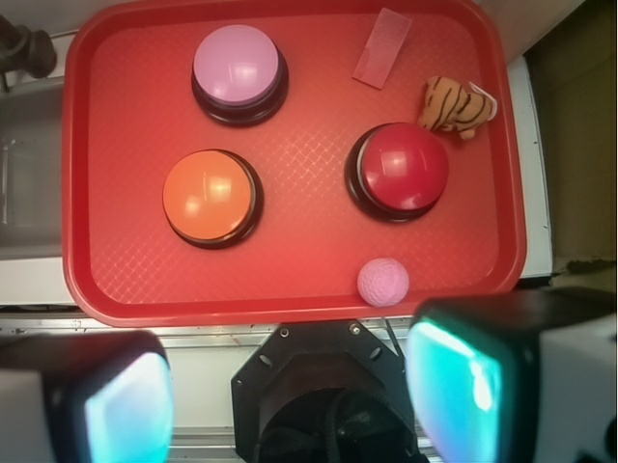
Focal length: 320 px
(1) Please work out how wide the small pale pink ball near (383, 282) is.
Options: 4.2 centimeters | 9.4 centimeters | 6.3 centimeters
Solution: 4.2 centimeters
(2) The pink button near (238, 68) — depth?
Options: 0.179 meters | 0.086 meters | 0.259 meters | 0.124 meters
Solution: 0.259 meters
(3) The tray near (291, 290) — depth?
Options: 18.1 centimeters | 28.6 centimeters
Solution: 28.6 centimeters
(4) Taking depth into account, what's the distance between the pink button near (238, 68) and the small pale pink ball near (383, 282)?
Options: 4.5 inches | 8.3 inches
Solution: 8.3 inches
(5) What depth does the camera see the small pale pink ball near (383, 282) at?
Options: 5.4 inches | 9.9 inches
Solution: 9.9 inches
